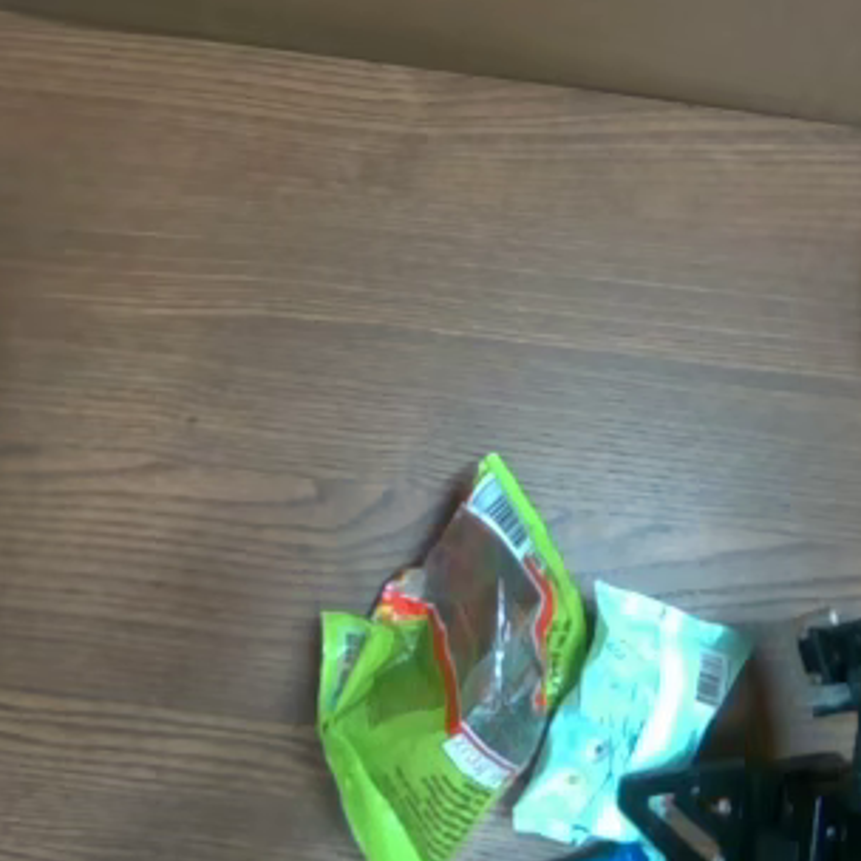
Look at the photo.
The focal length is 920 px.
(1) Set the gripper width for the green packet: how wide is it?
Solution: 144 mm
(2) Estimate the distance that separates the green packet near (448,672) and the barcode near (494,511).
Solution: 76 mm
